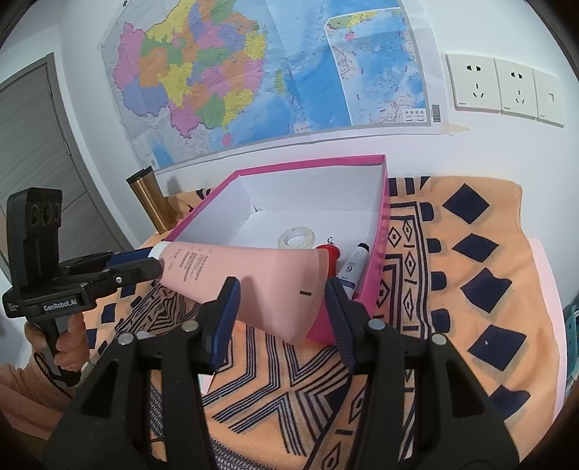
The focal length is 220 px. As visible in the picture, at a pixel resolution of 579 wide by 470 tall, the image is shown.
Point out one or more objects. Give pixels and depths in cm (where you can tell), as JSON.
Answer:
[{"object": "small white bottle", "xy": [354, 266], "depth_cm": 25.8}, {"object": "patterned orange cloth", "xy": [469, 289]}]

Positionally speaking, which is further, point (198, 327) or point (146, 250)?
point (146, 250)

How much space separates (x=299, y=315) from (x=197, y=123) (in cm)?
50.4

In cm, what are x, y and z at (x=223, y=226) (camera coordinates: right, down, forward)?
(-10.8, -0.1, 41.7)

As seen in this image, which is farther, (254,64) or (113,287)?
(254,64)

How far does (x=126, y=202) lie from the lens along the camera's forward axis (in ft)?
3.466

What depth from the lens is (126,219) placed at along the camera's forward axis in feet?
4.036

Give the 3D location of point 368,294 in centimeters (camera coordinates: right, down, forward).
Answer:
(7.3, 5.6, 17.0)

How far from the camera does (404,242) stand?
0.293m

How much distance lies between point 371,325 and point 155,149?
75.2 centimetres

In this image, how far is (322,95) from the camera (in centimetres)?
31.1

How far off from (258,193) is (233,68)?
26.4cm

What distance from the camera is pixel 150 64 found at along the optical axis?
0.403 metres

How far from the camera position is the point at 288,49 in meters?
0.279

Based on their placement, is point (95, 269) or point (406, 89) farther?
point (406, 89)

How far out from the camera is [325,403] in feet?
0.528

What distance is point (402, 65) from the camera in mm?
220

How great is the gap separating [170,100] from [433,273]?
0.654 meters
